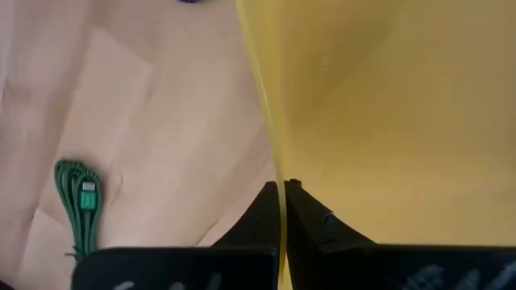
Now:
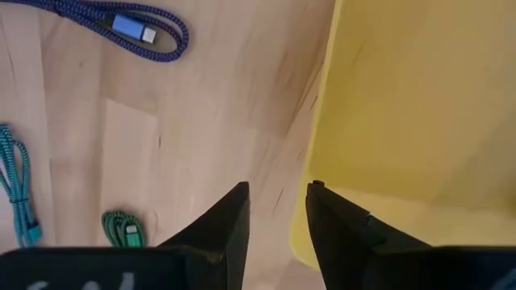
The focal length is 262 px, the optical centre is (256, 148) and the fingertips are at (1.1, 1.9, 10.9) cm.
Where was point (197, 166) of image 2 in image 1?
[184, 134]
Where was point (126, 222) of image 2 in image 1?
[83, 177]
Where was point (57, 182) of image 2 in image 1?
[9, 111]
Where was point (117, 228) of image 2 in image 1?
[71, 181]
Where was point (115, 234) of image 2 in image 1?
[68, 188]
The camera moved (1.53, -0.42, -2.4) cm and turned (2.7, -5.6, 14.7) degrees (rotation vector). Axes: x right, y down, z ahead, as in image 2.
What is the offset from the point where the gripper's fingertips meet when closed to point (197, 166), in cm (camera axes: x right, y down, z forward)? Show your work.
Match in image 1: (184, 134)
Lens distortion: small
With the camera's turn undone = (184, 134) rotated by (-2.7, 5.6, -14.7) degrees = (211, 161)
Disparity in x = 211 - 197 = 14 px
Pixels from centre = 211 - 256 = -45 px
Depth = (focal length · move right - pixels from centre · move ahead) / disparity = (262 · 1.53 - (-45) · (-2.4)) / 14 = (400.86 - 108) / 14 = 292.86 / 14 = 20.9 cm
Right of the camera = (x - centre x) · depth / focal length = (197 - 256) · 20.9 / 262 = -4.7 cm
Down from the camera = (y - centre y) · depth / focal length = (166 - 148) · 20.9 / 262 = 1.4 cm
From the fingertips = (right, down, depth) - fingertips = (-4.7, 1.4, 20.9) - (1.1, 1.9, 10.9) = (-5.8, -0.5, 10.0) cm
Between the fingers? no
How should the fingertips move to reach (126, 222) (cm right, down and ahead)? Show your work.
Match in image 1: (83, 177)
Lens distortion: small
With the camera's turn undone = (83, 177) rotated by (-2.7, 5.6, -14.7) degrees = (130, 225)
Disparity in x = 130 - 126 = 4 px, too small to triangulate
Depth ≈ 23.8 cm
Right of the camera ≈ -12.0 cm
Down from the camera ≈ 6.8 cm
From the fingertips = (right, down, depth) - fingertips = (-12.0, 6.8, 23.8) - (1.1, 1.9, 10.9) = (-13.1, 4.9, 12.9) cm
Between the fingers? no
